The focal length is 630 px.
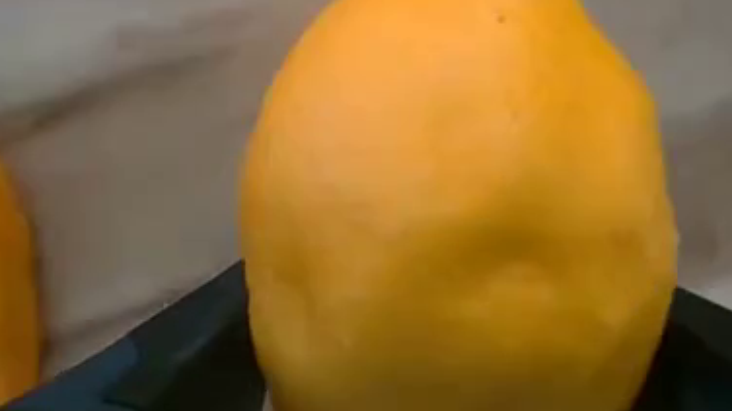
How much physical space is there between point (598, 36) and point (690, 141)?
2.36 inches

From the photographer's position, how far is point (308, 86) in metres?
0.073

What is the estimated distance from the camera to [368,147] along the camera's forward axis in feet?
0.223

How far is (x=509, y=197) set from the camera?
64 millimetres

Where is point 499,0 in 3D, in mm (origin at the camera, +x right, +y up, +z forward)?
(15, 23, 69)

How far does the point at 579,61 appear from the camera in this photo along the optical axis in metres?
0.069

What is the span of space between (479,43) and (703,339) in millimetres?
43

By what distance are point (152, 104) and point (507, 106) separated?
58 mm

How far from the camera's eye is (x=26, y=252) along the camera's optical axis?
0.326 feet

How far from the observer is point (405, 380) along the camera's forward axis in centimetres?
7.0

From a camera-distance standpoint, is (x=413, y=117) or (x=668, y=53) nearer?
(x=413, y=117)

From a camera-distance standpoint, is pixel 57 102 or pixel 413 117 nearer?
pixel 413 117

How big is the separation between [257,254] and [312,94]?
2.1 centimetres

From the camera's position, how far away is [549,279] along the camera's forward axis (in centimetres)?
6.7

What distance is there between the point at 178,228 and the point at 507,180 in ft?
0.207

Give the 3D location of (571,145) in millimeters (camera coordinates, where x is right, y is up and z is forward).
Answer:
(22, 6, 66)

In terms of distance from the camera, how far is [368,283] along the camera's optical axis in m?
0.067

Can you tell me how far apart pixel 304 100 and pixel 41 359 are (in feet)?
0.237

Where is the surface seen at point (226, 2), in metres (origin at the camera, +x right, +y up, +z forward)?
(-0.021, 0.031, 0.094)

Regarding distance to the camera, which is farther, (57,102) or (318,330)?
(57,102)

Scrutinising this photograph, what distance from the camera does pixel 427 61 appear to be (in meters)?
0.068
